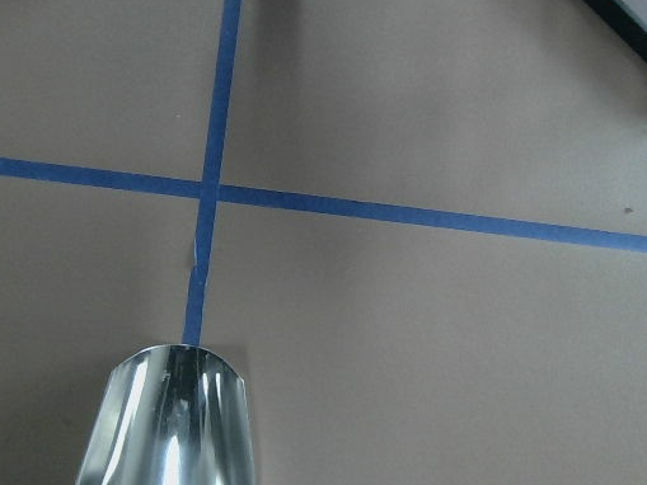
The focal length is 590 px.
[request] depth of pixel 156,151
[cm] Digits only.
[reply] 33.5
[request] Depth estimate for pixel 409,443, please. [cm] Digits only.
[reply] 34.7
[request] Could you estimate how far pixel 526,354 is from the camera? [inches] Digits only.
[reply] 14.2
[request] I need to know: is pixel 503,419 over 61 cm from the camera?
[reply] Nope.
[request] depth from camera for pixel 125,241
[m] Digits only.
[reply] 0.329
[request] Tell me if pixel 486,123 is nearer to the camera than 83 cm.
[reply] Yep.
